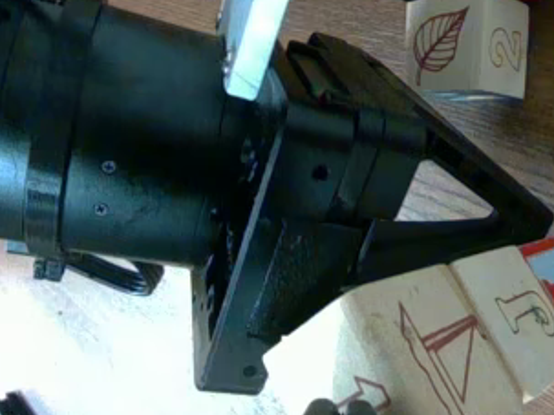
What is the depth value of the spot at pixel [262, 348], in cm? 12.3 cm
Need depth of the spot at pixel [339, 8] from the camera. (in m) 0.250 m
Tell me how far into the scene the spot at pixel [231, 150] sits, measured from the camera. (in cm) 12.8 cm
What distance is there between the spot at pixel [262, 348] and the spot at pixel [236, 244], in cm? 2.3 cm
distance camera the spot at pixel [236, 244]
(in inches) 4.6 in
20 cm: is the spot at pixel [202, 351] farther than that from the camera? No
